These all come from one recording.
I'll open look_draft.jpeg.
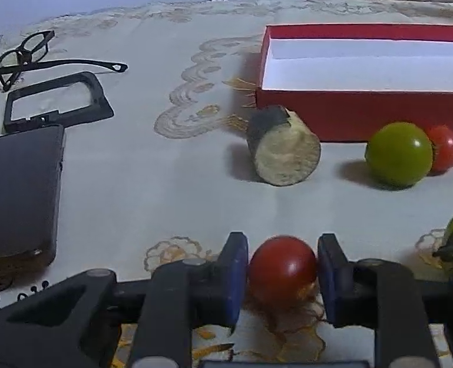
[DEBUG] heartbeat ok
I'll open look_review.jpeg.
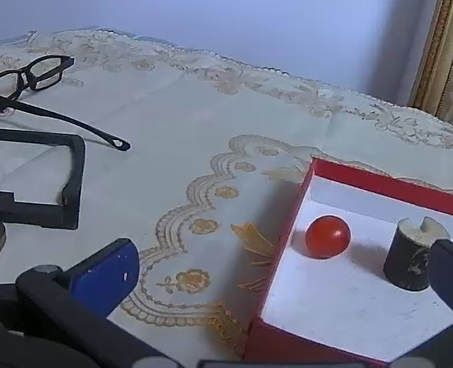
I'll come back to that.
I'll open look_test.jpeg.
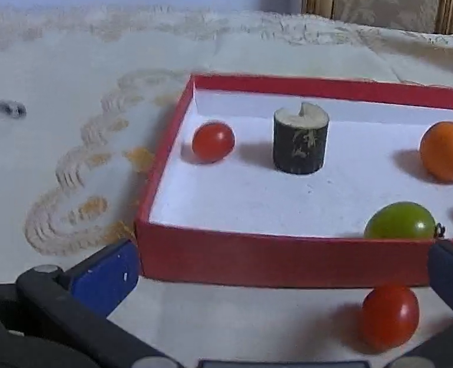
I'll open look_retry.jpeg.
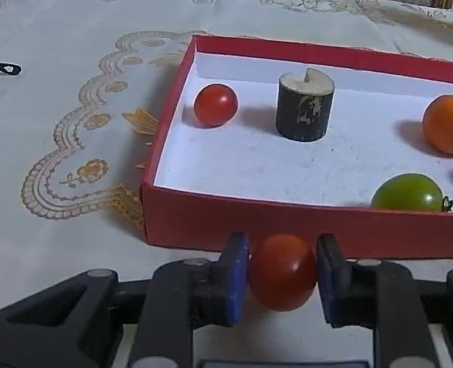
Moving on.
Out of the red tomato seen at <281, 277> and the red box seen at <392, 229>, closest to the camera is the red tomato.
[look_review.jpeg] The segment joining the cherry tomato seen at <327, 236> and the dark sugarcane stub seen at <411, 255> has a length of 2.1 inches.
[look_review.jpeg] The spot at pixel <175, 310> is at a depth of 8.2 inches.
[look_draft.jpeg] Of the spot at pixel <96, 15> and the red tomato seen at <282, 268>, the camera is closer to the red tomato seen at <282, 268>.
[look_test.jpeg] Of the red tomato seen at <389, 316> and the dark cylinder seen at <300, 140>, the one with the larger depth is the dark cylinder.
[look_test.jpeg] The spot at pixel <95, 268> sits 4.6 inches from the camera.
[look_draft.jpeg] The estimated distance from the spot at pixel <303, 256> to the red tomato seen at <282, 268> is 0.3 inches.
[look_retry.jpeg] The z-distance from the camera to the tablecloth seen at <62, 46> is 14.9 inches.
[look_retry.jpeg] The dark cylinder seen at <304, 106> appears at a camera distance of 10.0 inches.
